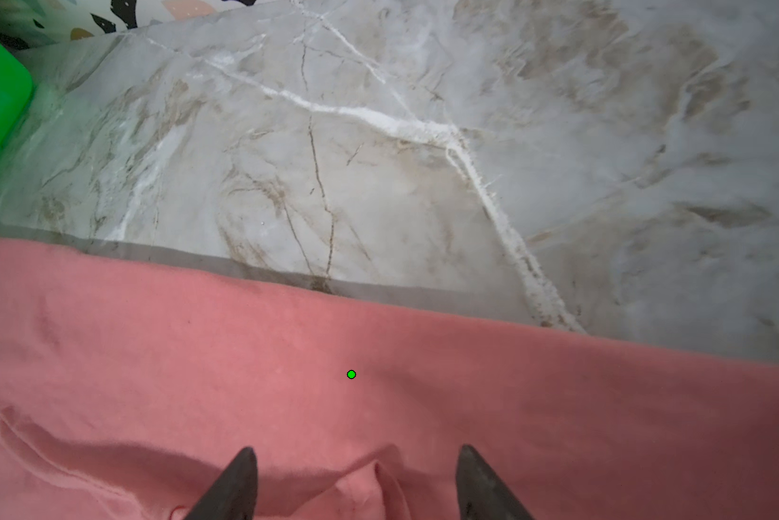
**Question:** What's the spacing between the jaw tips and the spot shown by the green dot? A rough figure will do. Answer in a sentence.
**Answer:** The gap between the jaw tips and the spot shown by the green dot is about 50 mm.

